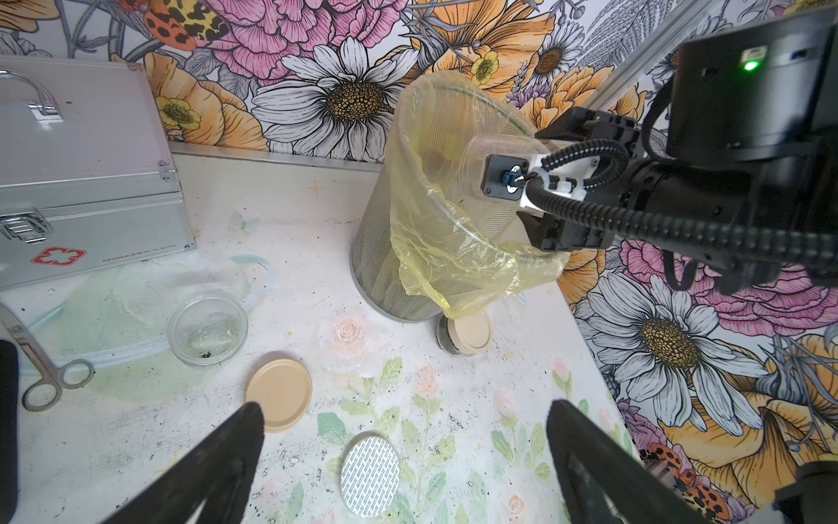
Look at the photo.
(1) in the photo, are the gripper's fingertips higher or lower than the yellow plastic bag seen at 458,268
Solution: lower
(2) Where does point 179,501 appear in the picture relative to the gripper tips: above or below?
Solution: below
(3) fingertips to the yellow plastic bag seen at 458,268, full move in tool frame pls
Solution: right 1.9 inches; down 2.1 inches; forward 7.4 inches
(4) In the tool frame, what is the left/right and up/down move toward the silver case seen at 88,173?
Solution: left 11.8 inches; up 1.1 inches
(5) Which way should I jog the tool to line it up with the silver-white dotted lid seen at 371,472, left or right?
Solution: left
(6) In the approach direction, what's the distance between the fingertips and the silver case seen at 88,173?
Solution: 8.4 inches
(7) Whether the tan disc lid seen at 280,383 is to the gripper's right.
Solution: no
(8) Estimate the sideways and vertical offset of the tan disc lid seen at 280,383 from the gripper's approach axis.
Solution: left 6.6 inches; down 8.9 inches
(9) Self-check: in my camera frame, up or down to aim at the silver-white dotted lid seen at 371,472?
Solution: down
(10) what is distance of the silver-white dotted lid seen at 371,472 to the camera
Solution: 15.2 inches
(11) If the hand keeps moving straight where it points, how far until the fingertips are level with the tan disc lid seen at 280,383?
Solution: 8.2 inches
